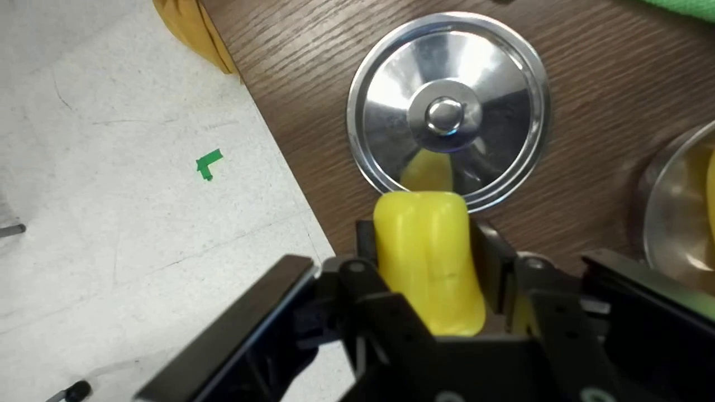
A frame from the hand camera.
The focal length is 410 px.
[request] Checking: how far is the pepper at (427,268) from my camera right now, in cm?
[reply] Roughly 15.7 centimeters.
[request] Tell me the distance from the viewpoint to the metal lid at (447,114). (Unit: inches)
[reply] Roughly 7.7 inches.
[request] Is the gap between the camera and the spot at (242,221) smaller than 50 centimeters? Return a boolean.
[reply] False
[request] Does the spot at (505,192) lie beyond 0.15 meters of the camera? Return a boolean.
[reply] True
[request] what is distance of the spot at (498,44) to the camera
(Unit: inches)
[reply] Roughly 7.4 inches.
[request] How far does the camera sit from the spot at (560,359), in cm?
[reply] Roughly 7.9 centimeters.
